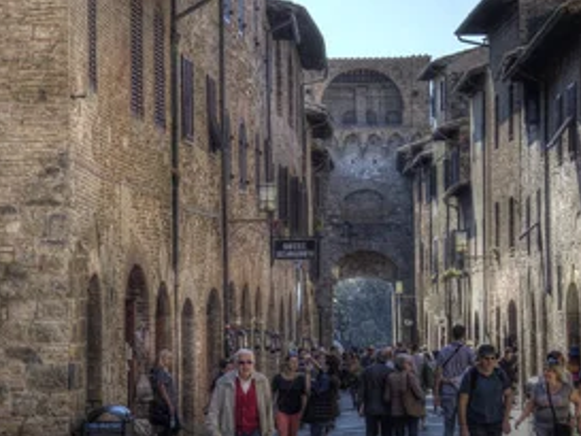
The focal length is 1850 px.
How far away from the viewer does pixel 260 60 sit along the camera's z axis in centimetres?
3757

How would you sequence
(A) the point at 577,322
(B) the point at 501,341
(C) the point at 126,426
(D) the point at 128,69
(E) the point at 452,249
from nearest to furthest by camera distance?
1. (C) the point at 126,426
2. (D) the point at 128,69
3. (A) the point at 577,322
4. (B) the point at 501,341
5. (E) the point at 452,249

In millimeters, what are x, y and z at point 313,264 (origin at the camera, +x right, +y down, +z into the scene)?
(740, 1484, 58726)

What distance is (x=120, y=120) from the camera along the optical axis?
71.5 ft

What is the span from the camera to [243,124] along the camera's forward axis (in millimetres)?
33965

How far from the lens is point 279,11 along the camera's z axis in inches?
1594

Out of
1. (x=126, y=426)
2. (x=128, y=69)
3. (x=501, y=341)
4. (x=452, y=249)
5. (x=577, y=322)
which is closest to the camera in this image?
(x=126, y=426)

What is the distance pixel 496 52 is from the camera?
43195 millimetres

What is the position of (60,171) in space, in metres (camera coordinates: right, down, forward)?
(-2.28, -0.46, 18.32)

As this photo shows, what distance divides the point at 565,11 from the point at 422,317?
40.0 m

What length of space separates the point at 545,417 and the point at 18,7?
21.5ft

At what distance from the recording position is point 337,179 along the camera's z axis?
7308cm

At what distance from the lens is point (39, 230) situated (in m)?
18.2

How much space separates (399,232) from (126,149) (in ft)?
166

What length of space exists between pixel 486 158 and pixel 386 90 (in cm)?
3096

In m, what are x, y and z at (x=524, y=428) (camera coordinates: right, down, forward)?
(4.31, 3.89, 34.25)

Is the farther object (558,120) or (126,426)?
(558,120)

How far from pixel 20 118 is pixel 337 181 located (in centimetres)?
5482

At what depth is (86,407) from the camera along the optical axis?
1939 centimetres

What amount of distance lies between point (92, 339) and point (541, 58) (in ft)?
49.8

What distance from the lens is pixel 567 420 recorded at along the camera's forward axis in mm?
17500

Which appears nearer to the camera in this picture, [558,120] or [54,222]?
[54,222]
